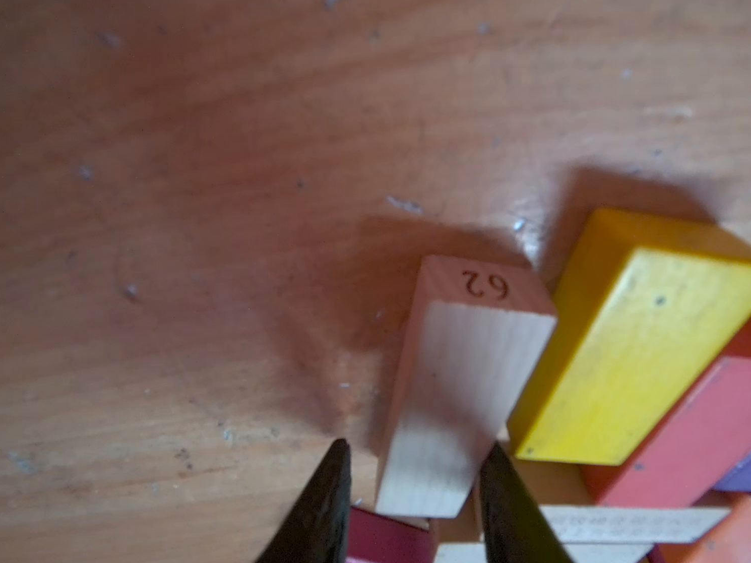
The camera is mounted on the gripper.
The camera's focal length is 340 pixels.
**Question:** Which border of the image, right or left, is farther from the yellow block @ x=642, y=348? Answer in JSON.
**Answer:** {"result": "left"}

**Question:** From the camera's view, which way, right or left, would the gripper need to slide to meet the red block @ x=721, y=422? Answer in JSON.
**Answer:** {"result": "right"}

